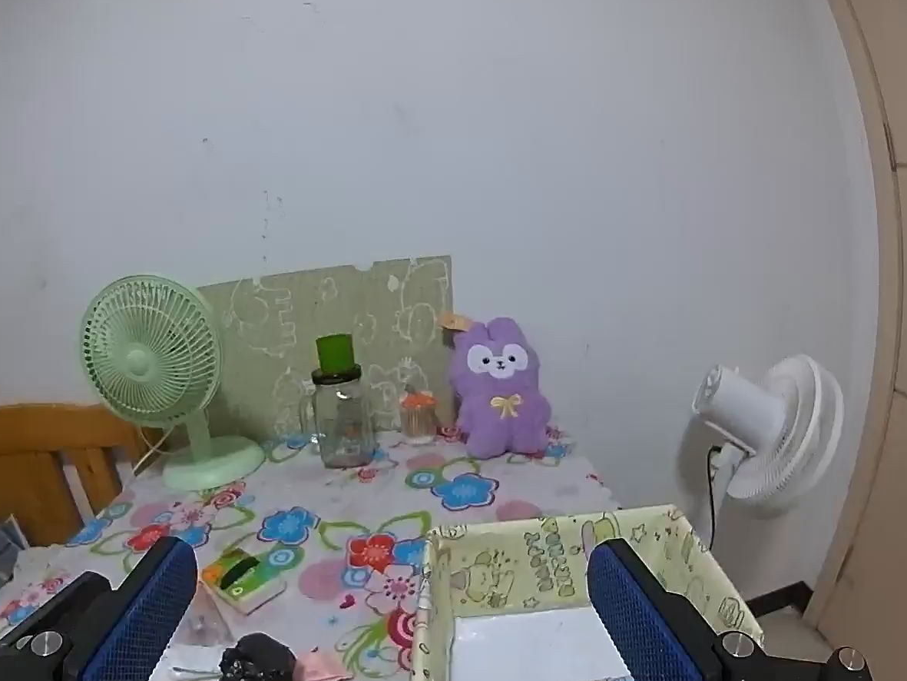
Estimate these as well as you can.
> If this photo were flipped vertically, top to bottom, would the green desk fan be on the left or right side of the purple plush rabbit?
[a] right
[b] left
b
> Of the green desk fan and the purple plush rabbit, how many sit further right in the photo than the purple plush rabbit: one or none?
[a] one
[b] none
b
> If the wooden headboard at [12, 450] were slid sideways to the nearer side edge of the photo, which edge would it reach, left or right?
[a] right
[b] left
b
